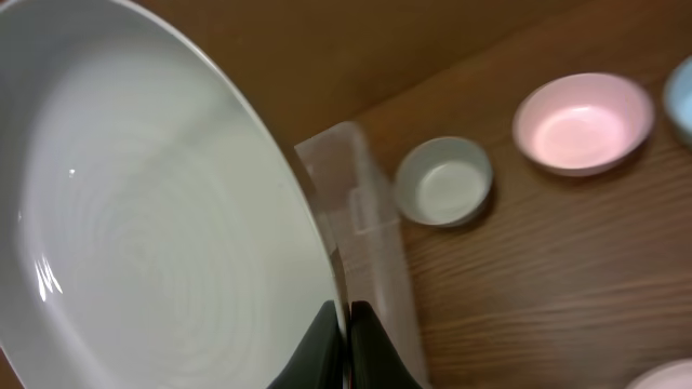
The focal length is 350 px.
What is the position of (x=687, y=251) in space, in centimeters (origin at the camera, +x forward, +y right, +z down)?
(32.3, 31.9, 5.4)

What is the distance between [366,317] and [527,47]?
0.551m

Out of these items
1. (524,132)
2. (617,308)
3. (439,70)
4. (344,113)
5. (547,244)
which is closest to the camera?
(617,308)

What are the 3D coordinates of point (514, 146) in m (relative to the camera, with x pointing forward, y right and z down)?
(0.452, 0.222, -0.061)

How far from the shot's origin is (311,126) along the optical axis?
650 mm

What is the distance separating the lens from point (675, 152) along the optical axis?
0.357 metres

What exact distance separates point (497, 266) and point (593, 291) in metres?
0.092

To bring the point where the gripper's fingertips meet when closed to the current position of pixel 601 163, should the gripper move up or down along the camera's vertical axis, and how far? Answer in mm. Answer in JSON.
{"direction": "up", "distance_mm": 66}

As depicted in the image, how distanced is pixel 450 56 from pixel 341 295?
541mm

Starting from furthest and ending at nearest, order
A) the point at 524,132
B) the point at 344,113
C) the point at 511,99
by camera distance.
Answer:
the point at 344,113 → the point at 511,99 → the point at 524,132

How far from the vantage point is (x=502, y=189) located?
43.8 centimetres

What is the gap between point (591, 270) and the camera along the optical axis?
0.355m

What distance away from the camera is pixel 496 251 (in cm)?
41.2

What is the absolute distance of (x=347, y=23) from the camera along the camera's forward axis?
481mm

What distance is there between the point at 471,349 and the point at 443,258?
0.354 feet

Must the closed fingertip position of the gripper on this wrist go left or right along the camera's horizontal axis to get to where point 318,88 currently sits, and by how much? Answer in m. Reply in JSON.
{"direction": "left", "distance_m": 0.040}

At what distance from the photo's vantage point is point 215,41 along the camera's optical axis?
48.0cm

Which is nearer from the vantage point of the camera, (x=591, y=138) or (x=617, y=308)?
(x=617, y=308)

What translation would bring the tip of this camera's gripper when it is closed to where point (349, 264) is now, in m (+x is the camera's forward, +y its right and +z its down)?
(0.418, 0.010, 0.069)

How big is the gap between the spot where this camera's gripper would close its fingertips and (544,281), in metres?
0.359

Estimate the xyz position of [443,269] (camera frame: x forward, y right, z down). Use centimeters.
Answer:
(43.7, 12.6, 9.6)

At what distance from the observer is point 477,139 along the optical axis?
1.590ft

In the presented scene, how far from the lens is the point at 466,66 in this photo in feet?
1.793

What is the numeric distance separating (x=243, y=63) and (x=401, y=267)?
1.209 feet

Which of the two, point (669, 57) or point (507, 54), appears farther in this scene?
point (507, 54)

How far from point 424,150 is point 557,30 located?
10.00 inches
